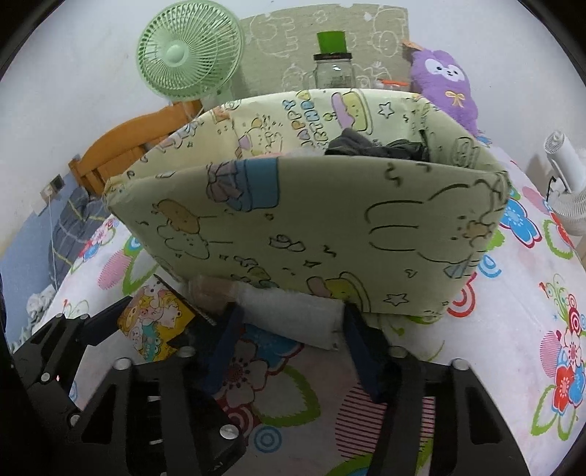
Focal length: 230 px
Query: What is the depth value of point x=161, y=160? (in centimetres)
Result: 13.2
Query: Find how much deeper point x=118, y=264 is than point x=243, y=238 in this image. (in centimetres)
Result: 11.2
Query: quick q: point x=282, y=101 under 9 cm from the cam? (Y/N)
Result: N.
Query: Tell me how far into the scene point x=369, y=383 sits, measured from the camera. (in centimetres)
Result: 7.1
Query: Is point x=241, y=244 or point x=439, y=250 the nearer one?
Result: point x=439, y=250
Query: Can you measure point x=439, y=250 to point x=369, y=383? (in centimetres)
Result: 5.7
